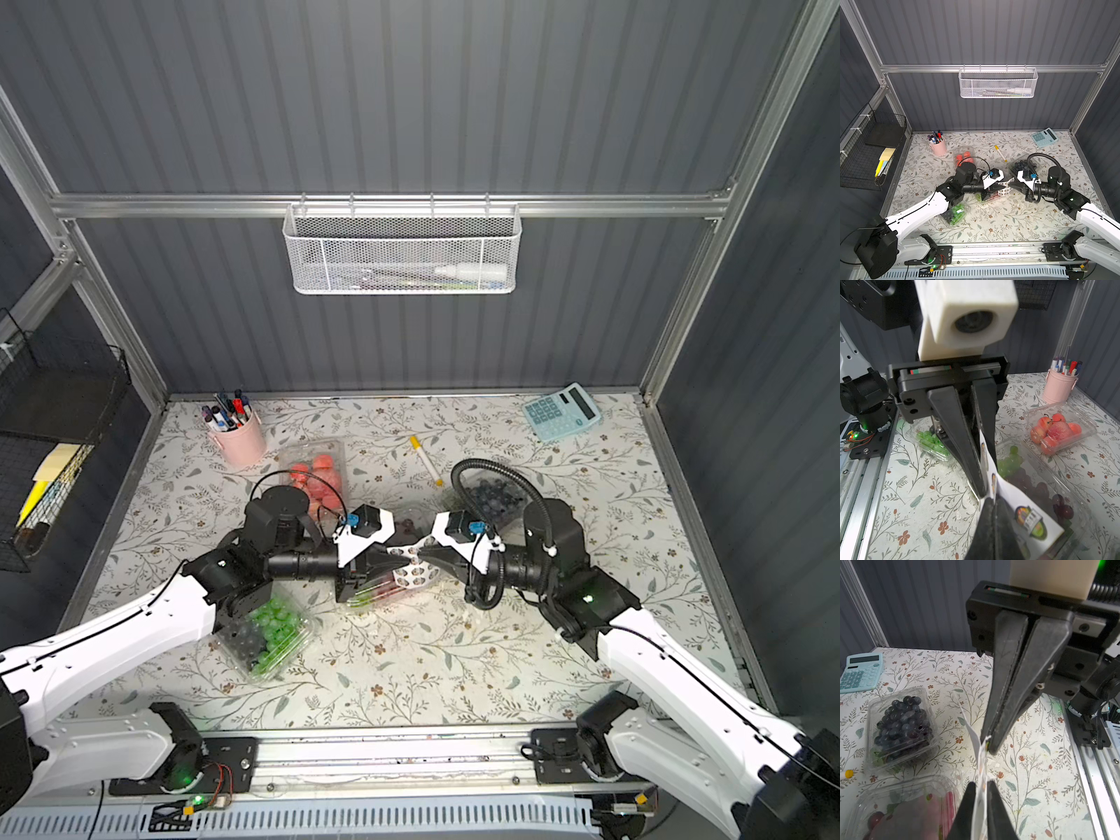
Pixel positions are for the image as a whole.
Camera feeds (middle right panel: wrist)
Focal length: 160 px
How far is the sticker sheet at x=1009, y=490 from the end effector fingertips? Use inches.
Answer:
Roughly 0.5 inches
